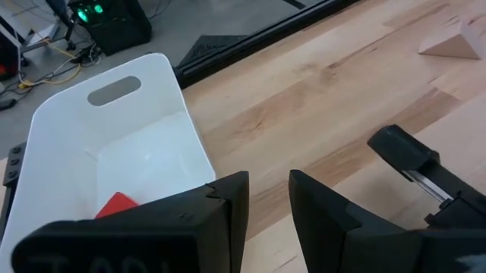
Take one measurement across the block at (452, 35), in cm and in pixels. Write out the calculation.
Real size: about 3.7 cm
Edge pixels: (451, 56), (454, 22)
Size in the image = sqrt((454 - 451)^2 + (56 - 22)^2) = 34 px
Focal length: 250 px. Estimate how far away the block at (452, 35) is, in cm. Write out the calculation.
Depth = focal length * real size / size in the image = 250 * 3.7 / 34 = 27.2 cm
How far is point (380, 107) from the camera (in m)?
0.254
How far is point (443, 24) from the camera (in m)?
0.313
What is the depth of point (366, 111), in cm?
25.5
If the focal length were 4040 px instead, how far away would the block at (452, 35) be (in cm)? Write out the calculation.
Depth = focal length * real size / size in the image = 4040 * 3.7 / 34 = 439.6 cm
